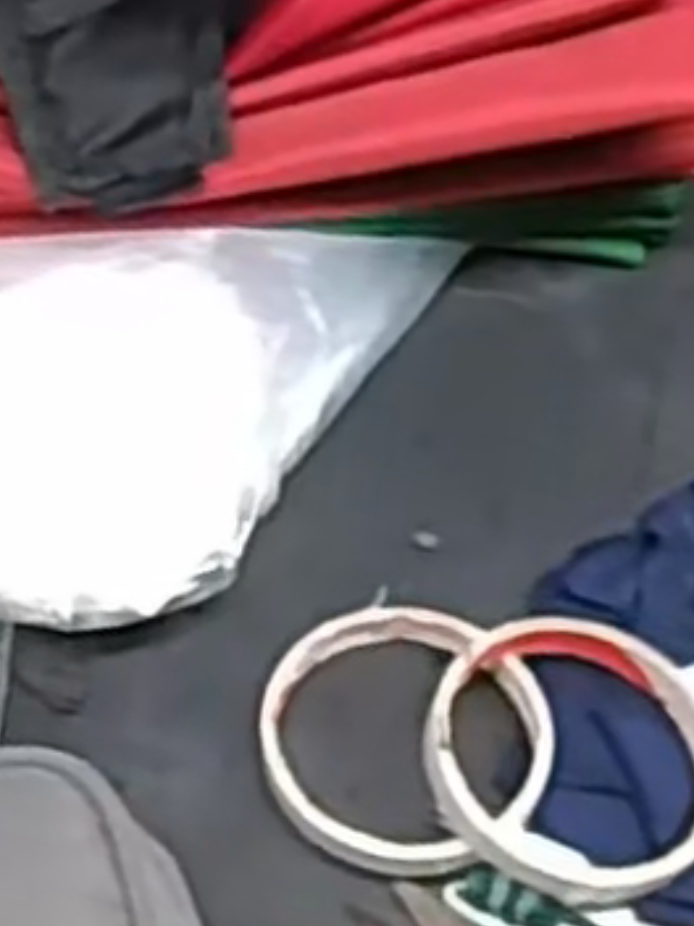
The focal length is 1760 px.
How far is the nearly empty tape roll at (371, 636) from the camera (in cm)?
50.3
